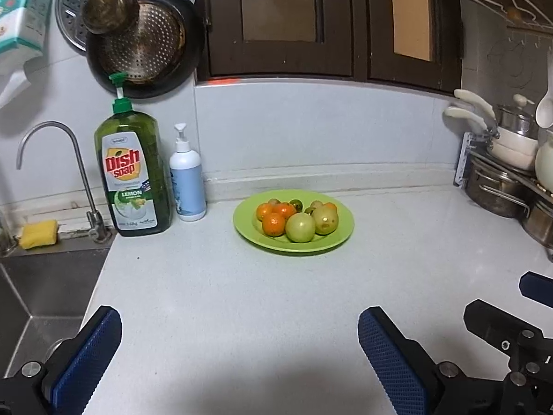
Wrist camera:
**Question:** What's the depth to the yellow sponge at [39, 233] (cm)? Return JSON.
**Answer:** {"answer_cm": 53}

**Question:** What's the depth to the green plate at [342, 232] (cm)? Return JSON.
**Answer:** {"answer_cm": 47}

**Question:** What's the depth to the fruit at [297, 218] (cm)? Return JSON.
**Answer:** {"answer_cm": 46}

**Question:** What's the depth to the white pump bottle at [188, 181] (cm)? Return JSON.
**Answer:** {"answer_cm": 51}

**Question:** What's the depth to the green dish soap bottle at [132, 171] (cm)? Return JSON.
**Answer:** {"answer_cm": 45}

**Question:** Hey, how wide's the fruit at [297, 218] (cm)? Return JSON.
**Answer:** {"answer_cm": 5}

